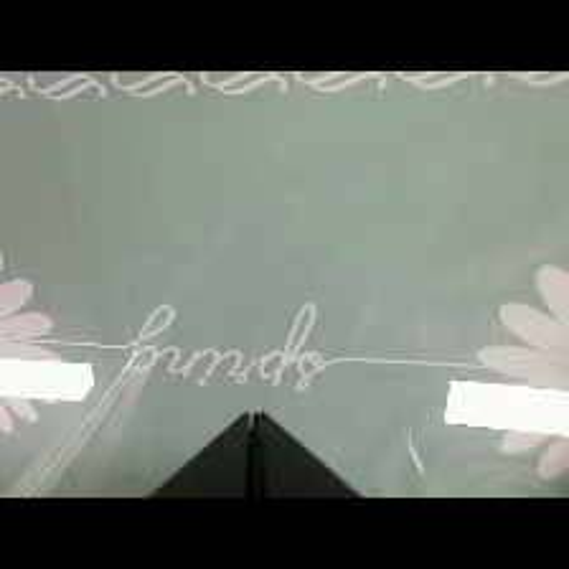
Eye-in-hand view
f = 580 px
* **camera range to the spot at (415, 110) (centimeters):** 23
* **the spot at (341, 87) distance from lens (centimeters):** 23
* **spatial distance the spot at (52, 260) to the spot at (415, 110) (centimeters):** 18
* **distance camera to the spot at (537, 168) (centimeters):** 23
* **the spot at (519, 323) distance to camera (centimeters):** 26
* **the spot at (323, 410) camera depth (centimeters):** 30
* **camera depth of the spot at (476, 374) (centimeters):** 27
